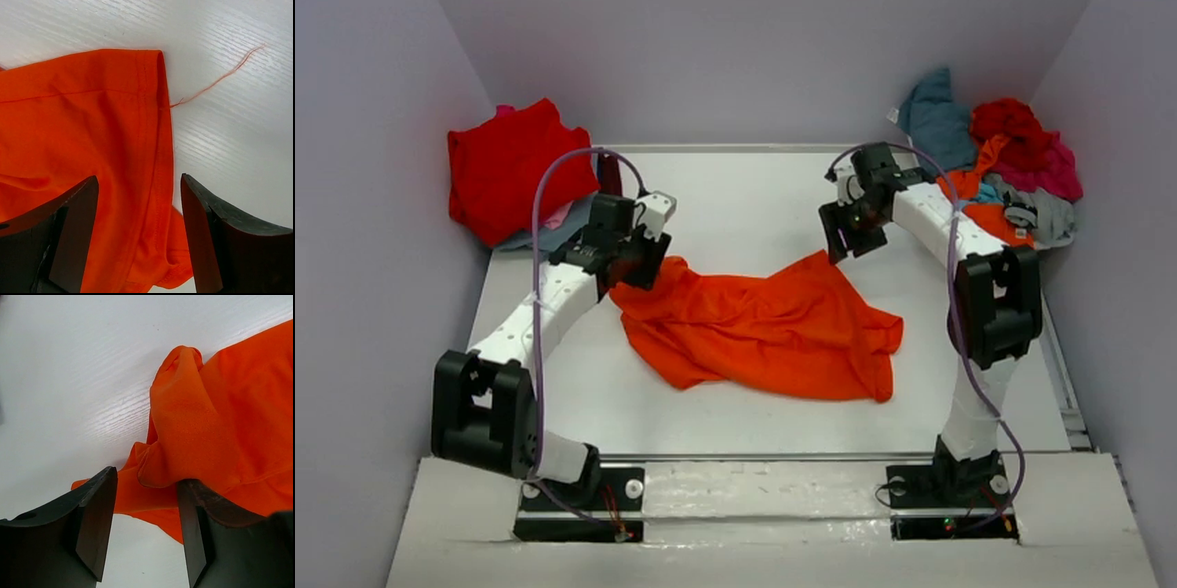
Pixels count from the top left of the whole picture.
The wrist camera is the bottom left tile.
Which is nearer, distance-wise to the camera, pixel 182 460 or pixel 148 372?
pixel 182 460

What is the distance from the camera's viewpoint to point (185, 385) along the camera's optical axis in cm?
15.5

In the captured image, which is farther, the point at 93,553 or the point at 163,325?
the point at 163,325

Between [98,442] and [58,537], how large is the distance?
0.672 ft

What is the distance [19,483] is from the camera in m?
0.287

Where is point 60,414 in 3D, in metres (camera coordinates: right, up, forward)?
(-0.095, 0.030, 0.267)

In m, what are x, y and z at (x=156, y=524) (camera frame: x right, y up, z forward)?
(0.010, -0.084, 0.241)

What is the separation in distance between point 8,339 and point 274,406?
283 mm

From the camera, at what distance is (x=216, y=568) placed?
6.3 cm

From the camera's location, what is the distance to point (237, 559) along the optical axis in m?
0.050

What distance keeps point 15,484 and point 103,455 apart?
117 millimetres

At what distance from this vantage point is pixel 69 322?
250 millimetres

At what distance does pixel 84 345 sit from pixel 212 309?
133 mm

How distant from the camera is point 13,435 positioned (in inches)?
10.97

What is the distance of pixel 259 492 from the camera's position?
0.222 m

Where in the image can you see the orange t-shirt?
(250, 417)

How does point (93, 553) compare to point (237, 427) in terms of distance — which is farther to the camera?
point (237, 427)

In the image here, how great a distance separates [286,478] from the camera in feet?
0.717
